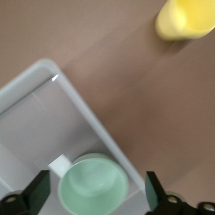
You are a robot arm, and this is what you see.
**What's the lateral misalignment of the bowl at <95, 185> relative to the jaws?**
left by 0.019 metres

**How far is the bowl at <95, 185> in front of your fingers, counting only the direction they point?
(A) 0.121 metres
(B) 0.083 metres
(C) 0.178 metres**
(C)

